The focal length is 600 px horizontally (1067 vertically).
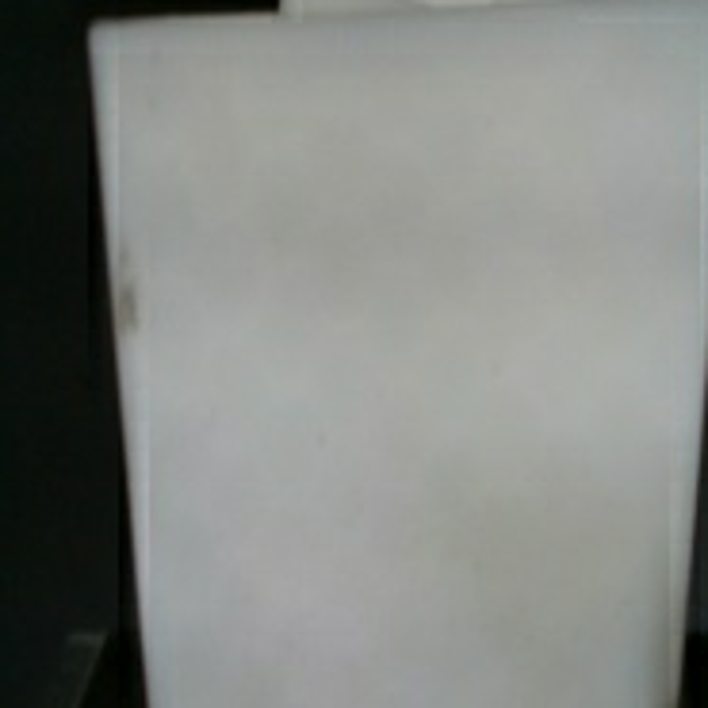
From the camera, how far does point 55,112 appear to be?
0.220 meters

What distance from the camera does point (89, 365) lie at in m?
0.235

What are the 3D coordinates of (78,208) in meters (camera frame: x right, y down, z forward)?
(-0.101, -0.030, 0.226)

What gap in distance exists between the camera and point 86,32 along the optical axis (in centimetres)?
21.6

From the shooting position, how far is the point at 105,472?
0.242 meters

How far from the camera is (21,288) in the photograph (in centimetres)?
23.0

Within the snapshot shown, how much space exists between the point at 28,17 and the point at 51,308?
0.059 metres

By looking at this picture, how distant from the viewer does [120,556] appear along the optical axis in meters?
0.248

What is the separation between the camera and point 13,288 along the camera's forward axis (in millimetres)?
230

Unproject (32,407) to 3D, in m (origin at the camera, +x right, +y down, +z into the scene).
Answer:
(-0.124, 0.012, 0.238)

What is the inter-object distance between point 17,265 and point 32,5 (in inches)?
2.11

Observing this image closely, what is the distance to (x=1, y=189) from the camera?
224 millimetres

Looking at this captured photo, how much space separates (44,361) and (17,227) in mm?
30

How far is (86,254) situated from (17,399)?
4.4 cm

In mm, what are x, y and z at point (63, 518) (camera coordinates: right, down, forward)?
(-116, 37, 245)

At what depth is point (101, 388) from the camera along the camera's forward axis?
0.237 meters
